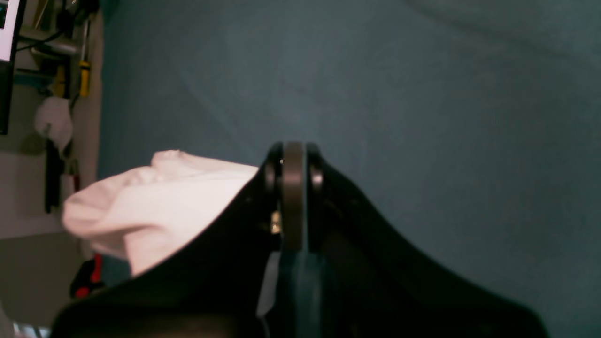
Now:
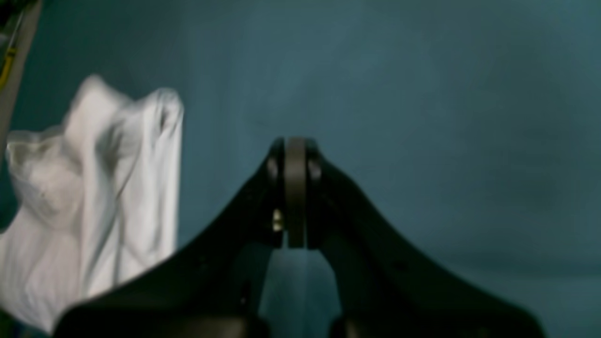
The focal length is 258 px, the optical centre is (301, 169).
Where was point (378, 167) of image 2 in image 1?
[467, 196]
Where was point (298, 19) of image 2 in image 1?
out of view
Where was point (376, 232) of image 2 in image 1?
on the gripper
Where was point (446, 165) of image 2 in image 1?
[594, 203]
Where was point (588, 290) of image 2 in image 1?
out of view
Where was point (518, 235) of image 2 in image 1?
out of view
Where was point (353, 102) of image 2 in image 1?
[424, 97]
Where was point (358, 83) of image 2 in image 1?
[432, 69]
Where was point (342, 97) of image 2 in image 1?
[408, 92]
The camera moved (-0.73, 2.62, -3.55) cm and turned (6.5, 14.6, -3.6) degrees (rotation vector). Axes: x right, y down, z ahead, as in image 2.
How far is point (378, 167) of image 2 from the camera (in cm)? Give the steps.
Same point in image 1: (467, 196)
Lens distortion: small
Without the rotation = (467, 196) rotated by (-6.5, -14.6, 3.6) degrees = (385, 229)
Disparity in y = 229 - 167 = 62 px
Pixels from centre = 229 - 169 = 60 px
Depth = (focal length * move down - pixels from centre * move ahead) / disparity = (258 * 2.62 - 60 * (-3.55)) / 62 = (675.96 - (-213)) / 62 = 888.96 / 62 = 14.3 cm
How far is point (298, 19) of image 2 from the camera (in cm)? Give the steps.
Same point in image 1: out of view, so can't triangulate
Depth by eye ≈ 18.2 cm
